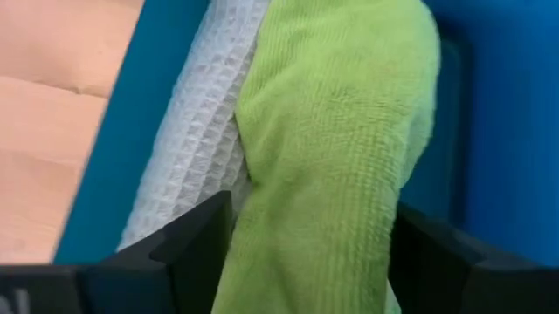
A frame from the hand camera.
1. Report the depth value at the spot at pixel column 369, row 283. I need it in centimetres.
7.5 cm
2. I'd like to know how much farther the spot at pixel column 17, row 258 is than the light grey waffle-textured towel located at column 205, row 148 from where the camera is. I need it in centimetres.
5.1 cm
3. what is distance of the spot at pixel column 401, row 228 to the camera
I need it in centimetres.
8.7 cm
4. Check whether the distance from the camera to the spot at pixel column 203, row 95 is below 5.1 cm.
no
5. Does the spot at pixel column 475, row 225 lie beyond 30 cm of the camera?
no
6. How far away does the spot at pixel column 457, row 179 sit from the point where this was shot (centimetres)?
16.4 cm
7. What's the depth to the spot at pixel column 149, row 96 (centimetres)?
12.3 cm
